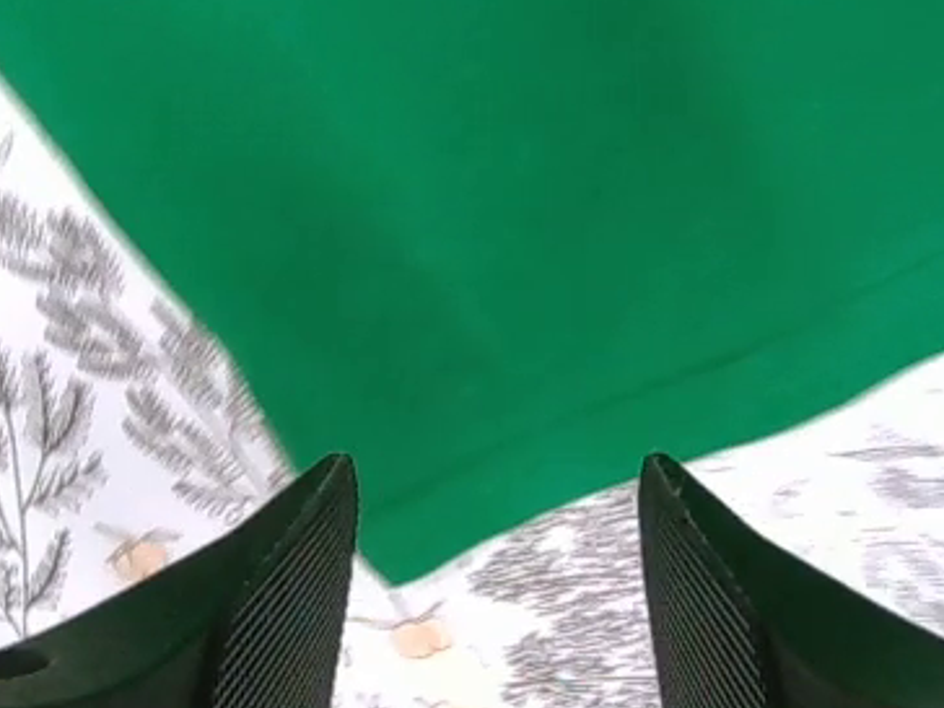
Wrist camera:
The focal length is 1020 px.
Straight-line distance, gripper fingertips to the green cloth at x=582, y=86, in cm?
7.9 centimeters
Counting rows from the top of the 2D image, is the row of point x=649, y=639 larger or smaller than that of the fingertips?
larger
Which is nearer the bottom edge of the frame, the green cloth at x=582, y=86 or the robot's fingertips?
the robot's fingertips
